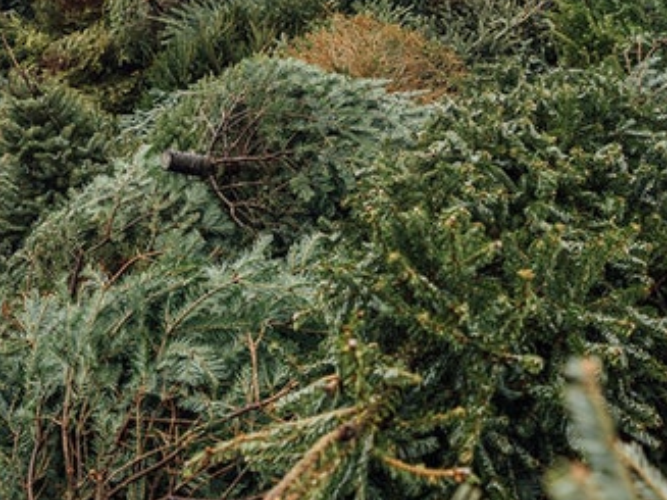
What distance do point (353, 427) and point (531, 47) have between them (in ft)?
18.1

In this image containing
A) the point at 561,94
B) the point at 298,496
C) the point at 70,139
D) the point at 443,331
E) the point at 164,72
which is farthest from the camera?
the point at 164,72

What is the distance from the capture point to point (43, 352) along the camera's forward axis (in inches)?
107

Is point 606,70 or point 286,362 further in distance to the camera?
point 606,70

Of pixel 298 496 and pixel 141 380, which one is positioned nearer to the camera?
pixel 298 496

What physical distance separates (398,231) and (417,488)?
632 millimetres

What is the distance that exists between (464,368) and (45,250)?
254 centimetres

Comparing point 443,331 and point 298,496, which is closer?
point 298,496

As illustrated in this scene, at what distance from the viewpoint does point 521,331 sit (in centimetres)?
209

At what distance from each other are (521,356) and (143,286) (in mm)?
1440

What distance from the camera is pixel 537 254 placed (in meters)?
2.14

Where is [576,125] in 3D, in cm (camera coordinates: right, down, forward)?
(82, -43, 295)

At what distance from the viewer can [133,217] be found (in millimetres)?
3909

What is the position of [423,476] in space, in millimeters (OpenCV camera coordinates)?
(176, 448, 1755)

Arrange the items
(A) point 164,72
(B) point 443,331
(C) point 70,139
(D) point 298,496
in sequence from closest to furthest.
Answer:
(D) point 298,496
(B) point 443,331
(C) point 70,139
(A) point 164,72

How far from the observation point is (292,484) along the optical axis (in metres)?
1.70

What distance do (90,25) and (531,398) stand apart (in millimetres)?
7534

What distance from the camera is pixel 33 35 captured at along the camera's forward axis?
809 cm

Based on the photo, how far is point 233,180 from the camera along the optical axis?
13.5 feet

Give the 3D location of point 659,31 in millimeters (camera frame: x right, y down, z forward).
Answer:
(1884, -1273, 5018)

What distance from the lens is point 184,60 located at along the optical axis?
21.5 ft

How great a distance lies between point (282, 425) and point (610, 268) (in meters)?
1.13

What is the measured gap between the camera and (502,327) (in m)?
2.06
